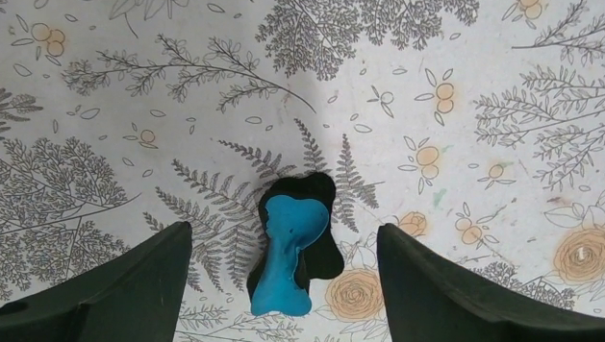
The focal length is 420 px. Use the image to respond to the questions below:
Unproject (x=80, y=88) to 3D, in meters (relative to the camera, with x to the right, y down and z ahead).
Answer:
(-0.116, -0.043, 0.212)

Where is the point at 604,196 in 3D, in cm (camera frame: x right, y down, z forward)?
(18.0, 1.5, 25.0)

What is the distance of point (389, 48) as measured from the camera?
0.705 feet

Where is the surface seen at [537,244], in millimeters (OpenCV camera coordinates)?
(145, 46, 258)

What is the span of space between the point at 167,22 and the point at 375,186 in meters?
0.141

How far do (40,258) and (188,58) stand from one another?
15.2 centimetres

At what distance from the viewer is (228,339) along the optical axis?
0.881ft

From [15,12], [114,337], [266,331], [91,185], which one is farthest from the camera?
[266,331]

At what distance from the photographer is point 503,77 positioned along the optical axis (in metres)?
0.223

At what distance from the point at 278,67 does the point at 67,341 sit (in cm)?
17.2

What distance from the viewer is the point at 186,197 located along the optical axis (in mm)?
235

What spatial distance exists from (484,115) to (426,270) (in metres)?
0.158

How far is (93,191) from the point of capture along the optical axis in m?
0.230

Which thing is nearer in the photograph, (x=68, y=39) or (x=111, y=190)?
(x=68, y=39)

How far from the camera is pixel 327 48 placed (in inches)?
8.39

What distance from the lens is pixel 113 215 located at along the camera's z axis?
23.6 centimetres

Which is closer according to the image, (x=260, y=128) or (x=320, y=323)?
(x=260, y=128)

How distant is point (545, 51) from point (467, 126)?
54 mm

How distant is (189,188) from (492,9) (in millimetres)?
186

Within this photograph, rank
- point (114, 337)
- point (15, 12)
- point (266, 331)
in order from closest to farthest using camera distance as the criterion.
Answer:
point (114, 337), point (15, 12), point (266, 331)

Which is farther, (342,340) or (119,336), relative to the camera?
(342,340)

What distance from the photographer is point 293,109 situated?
0.222 meters

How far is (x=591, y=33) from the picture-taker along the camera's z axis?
21.9cm
